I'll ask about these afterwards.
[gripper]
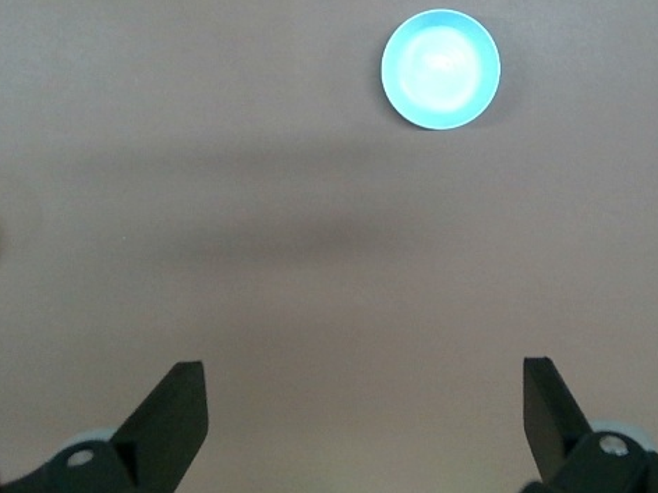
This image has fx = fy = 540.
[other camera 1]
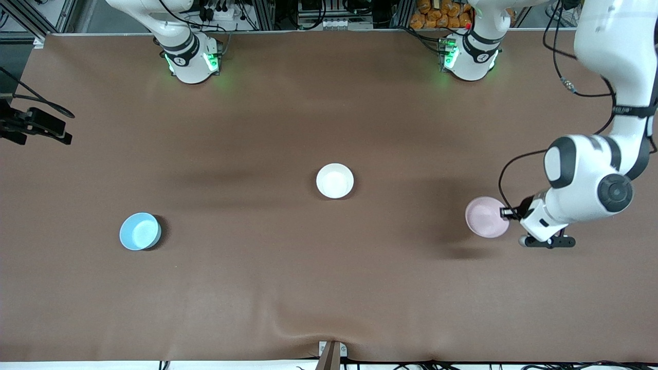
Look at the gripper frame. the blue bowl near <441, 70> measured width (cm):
12.5
